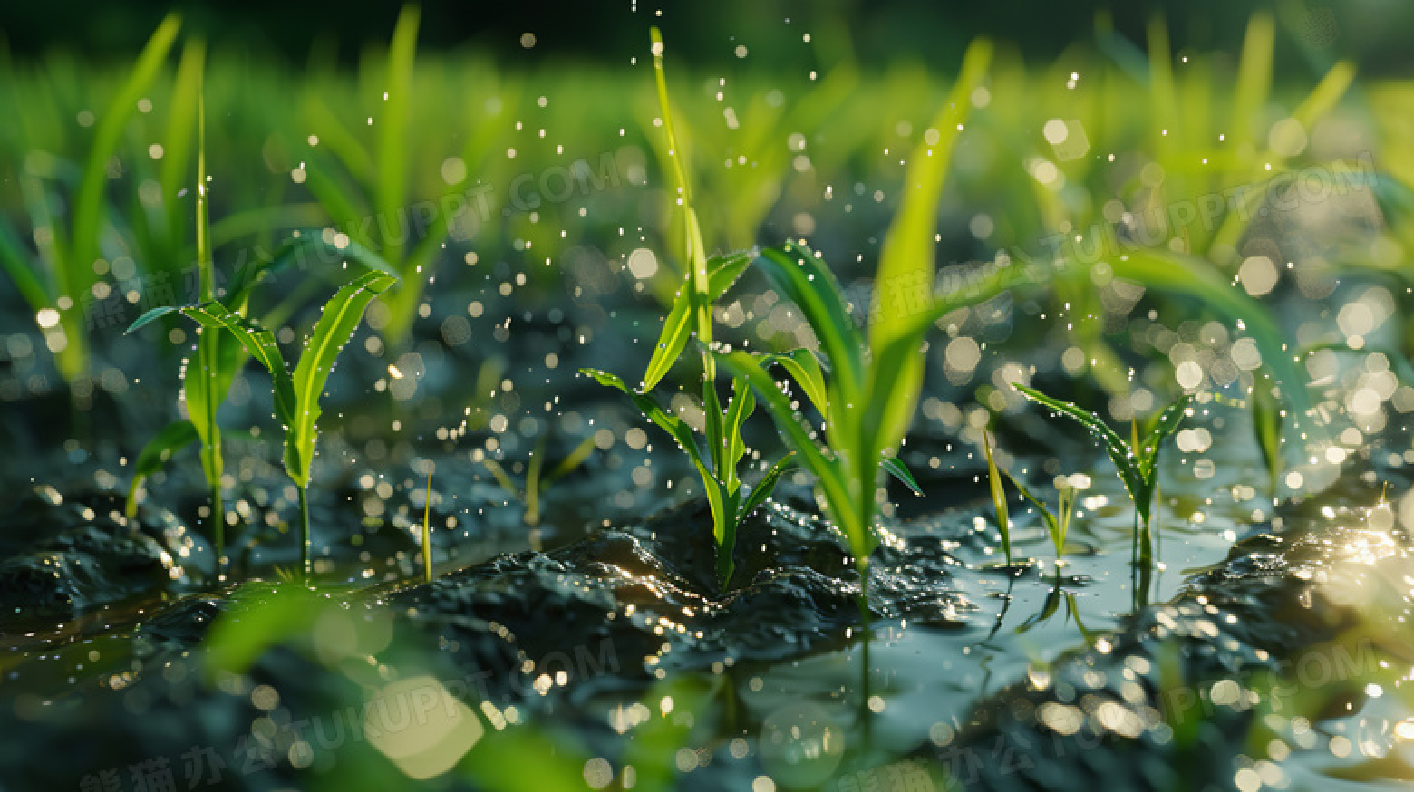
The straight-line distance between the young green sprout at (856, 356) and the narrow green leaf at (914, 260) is 1 in.
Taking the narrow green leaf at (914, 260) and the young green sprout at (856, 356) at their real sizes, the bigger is the young green sprout.
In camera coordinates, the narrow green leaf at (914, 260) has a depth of 13 in.
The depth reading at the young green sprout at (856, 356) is 13 in.
